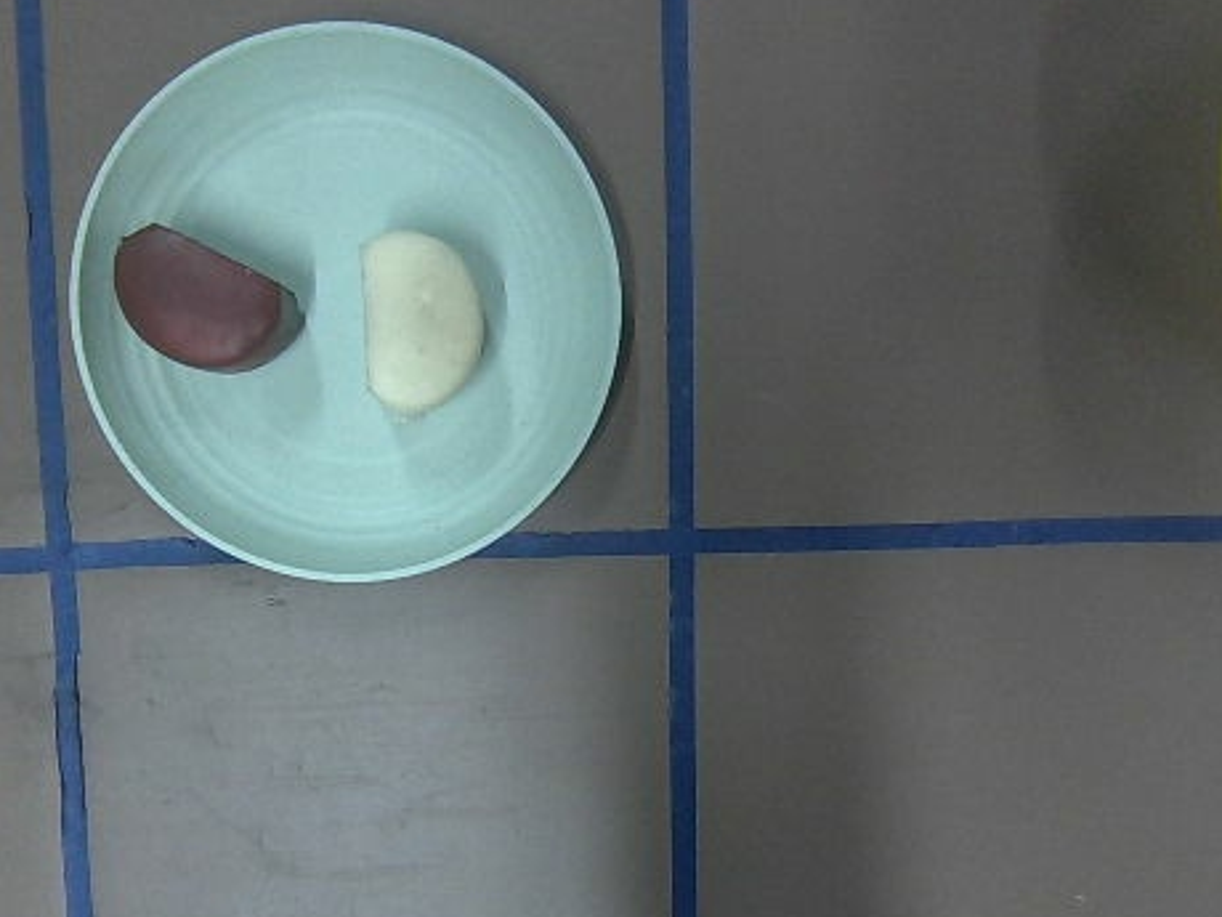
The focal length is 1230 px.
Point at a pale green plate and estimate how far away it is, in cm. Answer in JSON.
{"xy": [312, 142], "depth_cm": 46.1}
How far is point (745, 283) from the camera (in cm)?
47.2
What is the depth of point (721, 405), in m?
0.48
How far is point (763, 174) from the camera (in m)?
0.47
